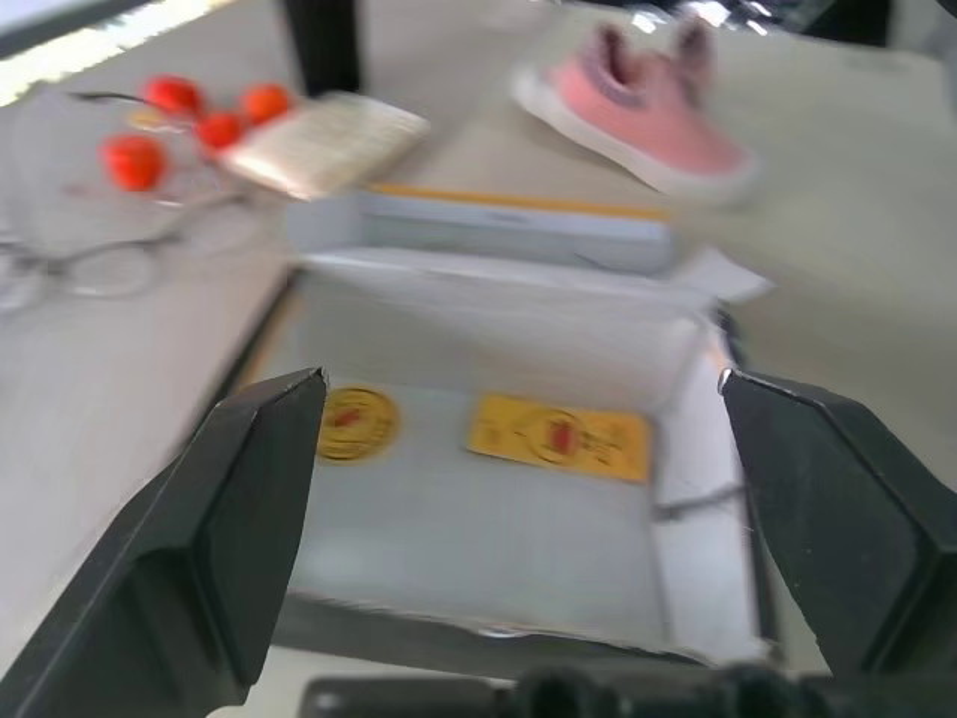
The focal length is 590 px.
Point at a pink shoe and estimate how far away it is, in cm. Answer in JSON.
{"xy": [630, 111], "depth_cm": 38.7}
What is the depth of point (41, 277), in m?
0.30
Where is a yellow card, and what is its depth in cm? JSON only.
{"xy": [530, 433], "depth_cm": 25.1}
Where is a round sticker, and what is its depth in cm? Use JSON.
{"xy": [361, 418], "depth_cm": 25.1}
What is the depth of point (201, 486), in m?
0.06
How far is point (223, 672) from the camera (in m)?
0.07
